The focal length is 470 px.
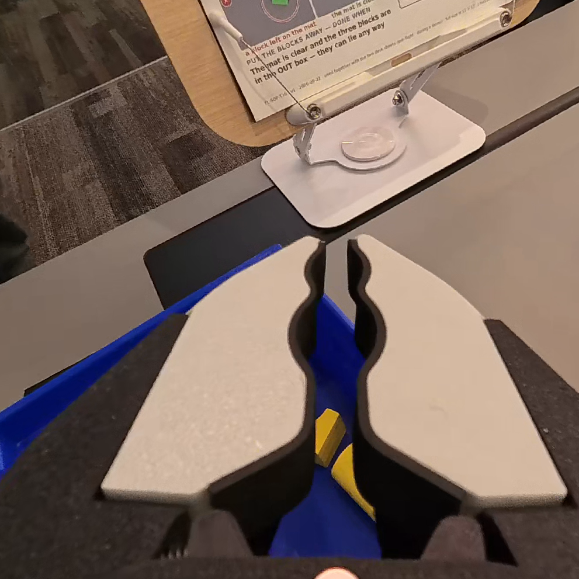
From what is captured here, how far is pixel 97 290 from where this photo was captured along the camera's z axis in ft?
1.660

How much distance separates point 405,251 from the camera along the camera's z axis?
0.430 metres

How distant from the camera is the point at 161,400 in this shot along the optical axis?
80 mm

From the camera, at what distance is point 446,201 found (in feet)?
1.486

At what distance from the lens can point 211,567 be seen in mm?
55

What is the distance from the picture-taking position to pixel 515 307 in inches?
14.36

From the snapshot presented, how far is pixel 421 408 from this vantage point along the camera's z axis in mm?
75

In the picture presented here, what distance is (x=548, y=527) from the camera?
58 mm

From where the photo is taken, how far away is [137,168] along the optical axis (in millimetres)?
1982
